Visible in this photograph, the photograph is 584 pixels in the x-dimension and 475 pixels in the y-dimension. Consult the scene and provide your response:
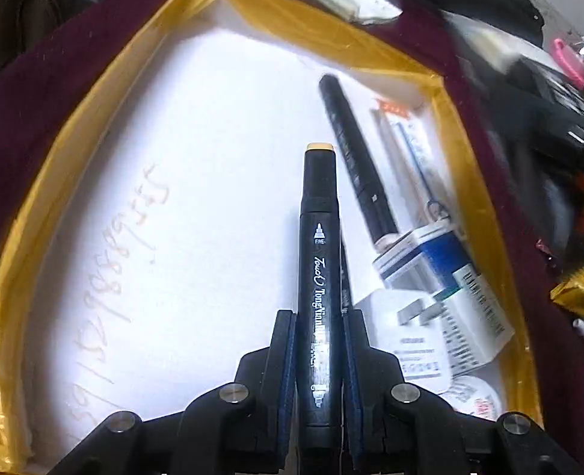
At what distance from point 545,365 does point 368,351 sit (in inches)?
8.30

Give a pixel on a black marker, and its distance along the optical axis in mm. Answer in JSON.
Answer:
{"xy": [317, 253], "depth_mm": 128}

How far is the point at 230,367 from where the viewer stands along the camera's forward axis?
0.135 meters

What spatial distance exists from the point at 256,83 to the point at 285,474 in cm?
21.9

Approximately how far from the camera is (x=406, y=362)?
0.138 m

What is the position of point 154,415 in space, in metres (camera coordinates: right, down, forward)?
(-0.049, 0.063, 0.114)

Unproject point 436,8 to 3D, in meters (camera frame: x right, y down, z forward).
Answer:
(0.554, -0.896, 1.162)

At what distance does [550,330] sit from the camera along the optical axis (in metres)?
0.234

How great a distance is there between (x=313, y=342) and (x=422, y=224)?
0.123 m

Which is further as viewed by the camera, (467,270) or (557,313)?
(557,313)

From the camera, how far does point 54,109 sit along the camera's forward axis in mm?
150

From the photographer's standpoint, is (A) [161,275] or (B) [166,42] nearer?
(A) [161,275]

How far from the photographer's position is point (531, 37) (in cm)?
118.7

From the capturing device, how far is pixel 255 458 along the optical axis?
0.066 m

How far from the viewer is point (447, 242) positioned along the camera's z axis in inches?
6.75

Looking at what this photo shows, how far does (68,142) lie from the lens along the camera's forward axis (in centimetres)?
11.0

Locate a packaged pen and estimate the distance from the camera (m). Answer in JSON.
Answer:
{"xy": [417, 166], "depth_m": 0.225}

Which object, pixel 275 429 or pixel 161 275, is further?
pixel 161 275

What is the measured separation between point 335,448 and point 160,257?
9.8 centimetres

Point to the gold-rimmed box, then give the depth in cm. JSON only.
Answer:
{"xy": [12, 242], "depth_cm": 8.3}
